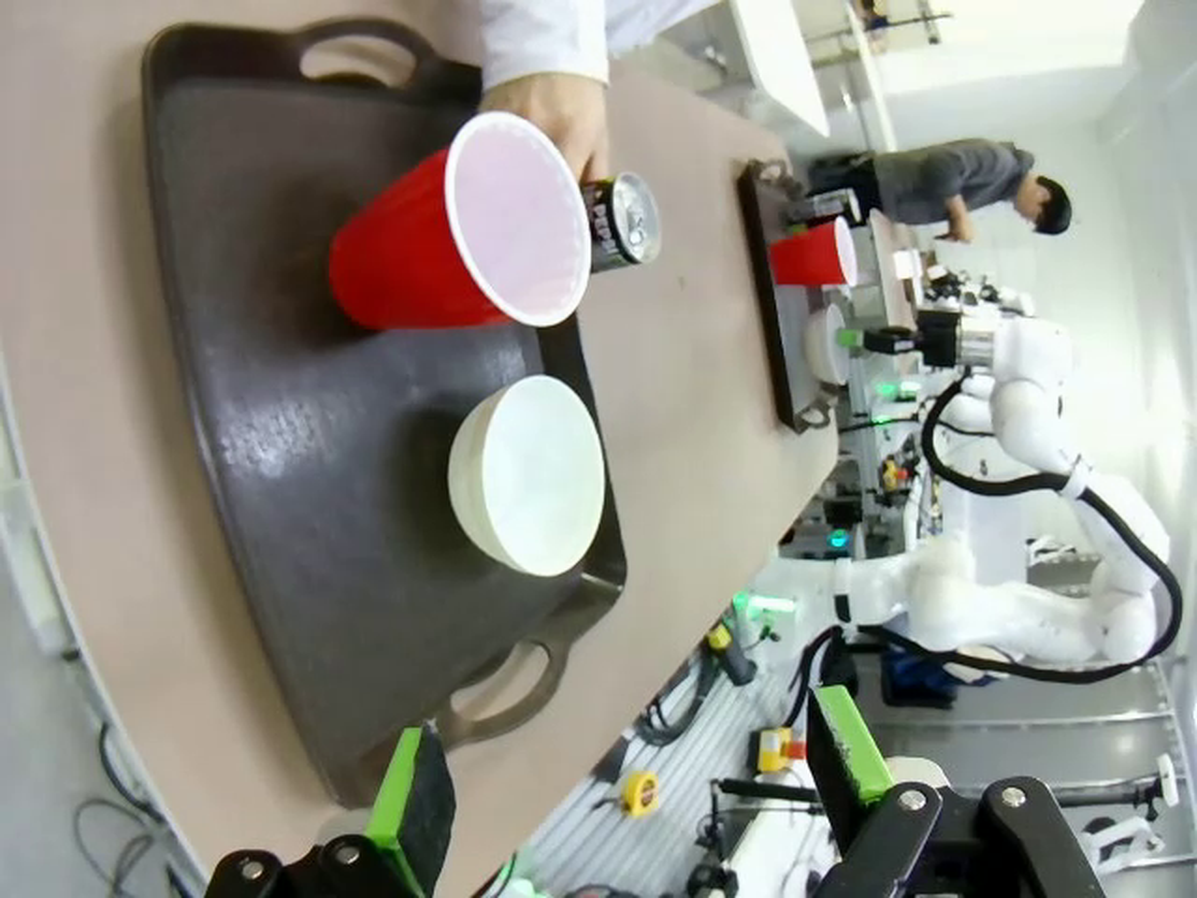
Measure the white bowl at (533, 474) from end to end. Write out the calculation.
True size ≈ 10.5 cm
Edges: (526, 376), (526, 573)
Size in pixels = 573 - 376 = 197 px
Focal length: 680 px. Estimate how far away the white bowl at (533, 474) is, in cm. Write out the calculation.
Distance = focal length × true size / size in pixels = 680 × 10.5 / 197 = 36.2 cm
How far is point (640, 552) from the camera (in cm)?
57.2
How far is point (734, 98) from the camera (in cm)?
114.3
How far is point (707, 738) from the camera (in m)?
1.009
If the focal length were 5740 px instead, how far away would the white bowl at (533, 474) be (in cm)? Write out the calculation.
Distance = focal length × true size / size in pixels = 5740 × 10.5 / 197 = 305.9 cm
